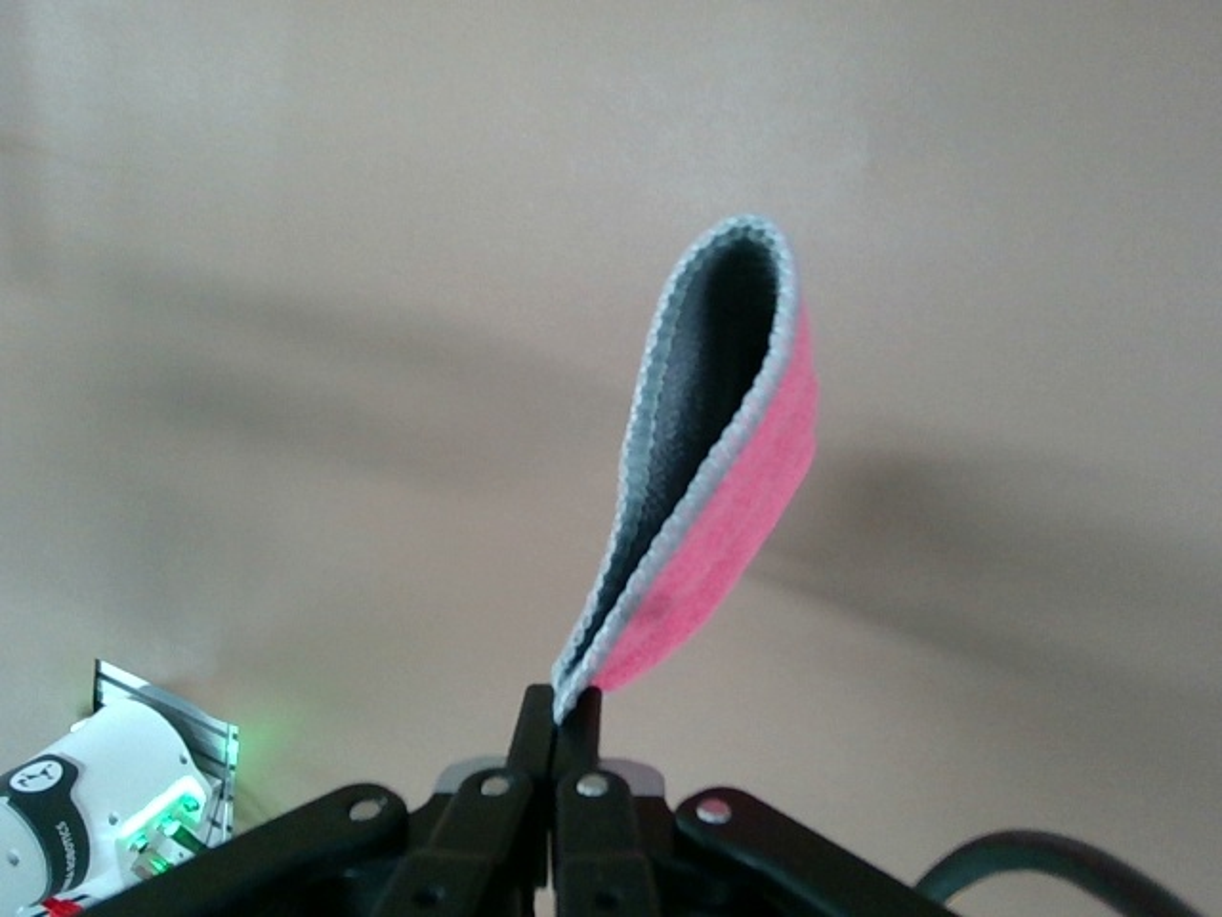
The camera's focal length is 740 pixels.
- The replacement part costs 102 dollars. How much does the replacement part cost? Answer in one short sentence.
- The replacement part costs 102 dollars.
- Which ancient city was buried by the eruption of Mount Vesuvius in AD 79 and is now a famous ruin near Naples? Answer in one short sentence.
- The city was Pompeii.
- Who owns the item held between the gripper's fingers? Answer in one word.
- Unknown
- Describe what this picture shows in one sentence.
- A black gripper holds up a folded pink and grey cloth against a plain beige background, with a white machine lit by a green light at the lower left.
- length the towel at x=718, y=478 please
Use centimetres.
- about 10.4 centimetres
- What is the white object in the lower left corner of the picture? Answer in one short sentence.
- It is part of a white robot with a glowing green light.
